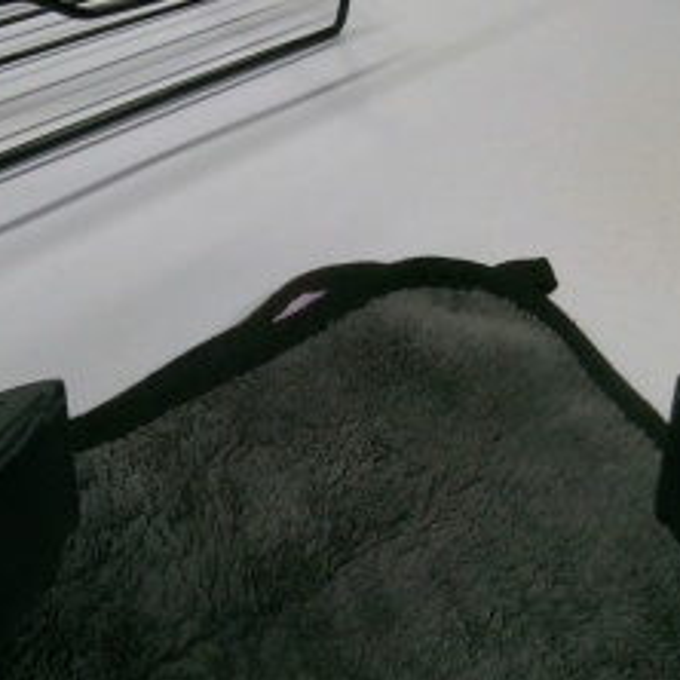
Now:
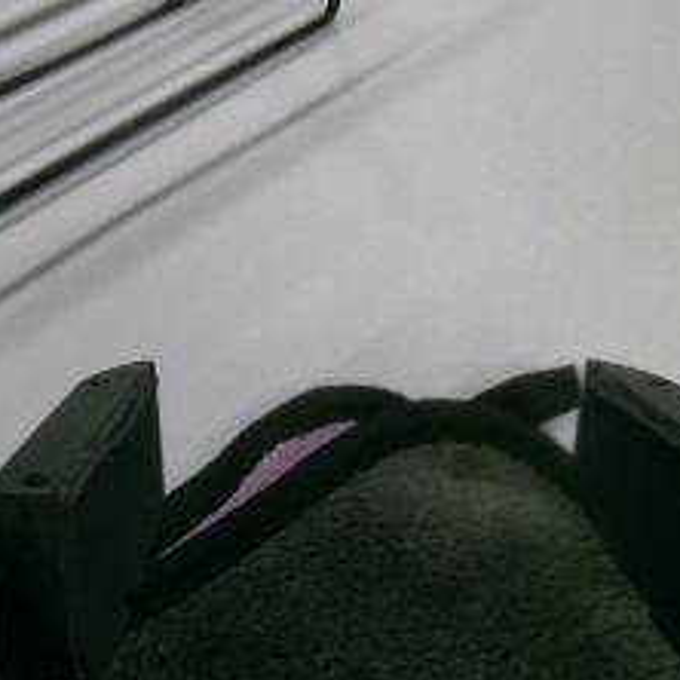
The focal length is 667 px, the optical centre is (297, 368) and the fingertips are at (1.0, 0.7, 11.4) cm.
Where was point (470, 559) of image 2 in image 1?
[467, 359]
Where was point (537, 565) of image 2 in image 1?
[523, 366]
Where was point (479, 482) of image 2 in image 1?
[472, 314]
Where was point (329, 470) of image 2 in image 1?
[348, 298]
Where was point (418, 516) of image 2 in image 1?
[423, 327]
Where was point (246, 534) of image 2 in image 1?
[279, 341]
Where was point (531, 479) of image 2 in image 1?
[515, 311]
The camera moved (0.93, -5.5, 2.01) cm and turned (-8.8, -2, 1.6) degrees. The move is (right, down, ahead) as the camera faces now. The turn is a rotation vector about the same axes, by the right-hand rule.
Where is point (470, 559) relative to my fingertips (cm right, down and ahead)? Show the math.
In image 1: (467, 359)
Lens distortion: small
Without the rotation = (467, 359) rotated by (8.8, 2, -1.6) degrees = (493, 250)
Parallax in y = 250 − 559 = -309 px
Pixels from centre = 250 − 368 = -118 px
Depth = (focal length × move down − pixels from centre × move ahead) ÷ parallax = (667 × (-5.5) − (-118) × 2.01) ÷ (-309) = (-3668.5 − (-237.18)) ÷ (-309) = -3431.32 ÷ (-309) = 11.1 cm
Right of the camera = (x − centre x) × depth ÷ focal length = (470 − 297) × 11.1 ÷ 667 = 2.9 cm
Down from the camera = (y − centre y) × depth ÷ focal length = (559 − 368) × 11.1 ÷ 667 = 3.2 cm
From the fingertips = (right, down, depth) − fingertips = (2.9, 3.2, 11.1) − (1.0, 0.7, 11.4) = (1.9, 2.5, -0.3) cm
Is that point where the fingertips would close? no
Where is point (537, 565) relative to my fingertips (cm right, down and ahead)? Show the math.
In image 1: (523, 366)
Lens distortion: small
Without the rotation = (523, 366) rotated by (8.8, 2, -1.6) degrees = (551, 255)
Parallax in y = 255 − 565 = -310 px
Pixels from centre = 255 − 368 = -113 px
Depth = (focal length × move down − pixels from centre × move ahead) ÷ parallax = (667 × (-5.5) − (-113) × 2.01) ÷ (-310) = (-3668.5 − (-227.13)) ÷ (-310) = -3441.37 ÷ (-310) = 11.1 cm
Right of the camera = (x − centre x) × depth ÷ focal length = (537 − 297) × 11.1 ÷ 667 = 4.0 cm
Down from the camera = (y − centre y) × depth ÷ focal length = (565 − 368) × 11.1 ÷ 667 = 3.3 cm
From the fingertips = (right, down, depth) − fingertips = (4.0, 3.3, 11.1) − (1.0, 0.7, 11.4) = (3.0, 2.6, -0.3) cm
Is that point where the fingertips would close? no
